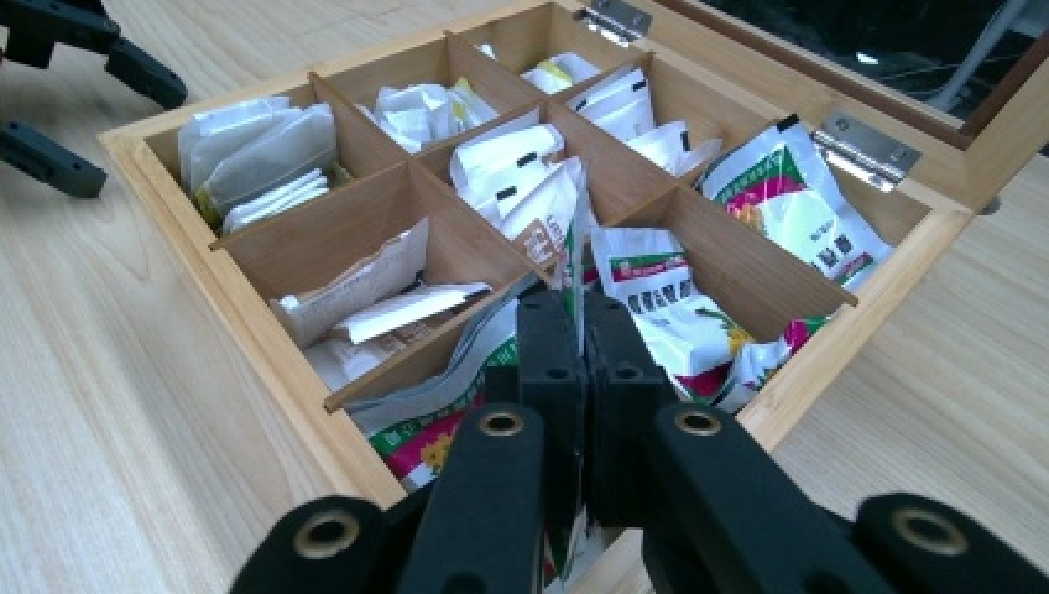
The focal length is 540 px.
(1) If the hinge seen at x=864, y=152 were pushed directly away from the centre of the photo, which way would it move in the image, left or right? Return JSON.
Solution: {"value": "right"}
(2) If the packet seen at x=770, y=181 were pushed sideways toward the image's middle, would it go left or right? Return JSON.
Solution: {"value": "left"}
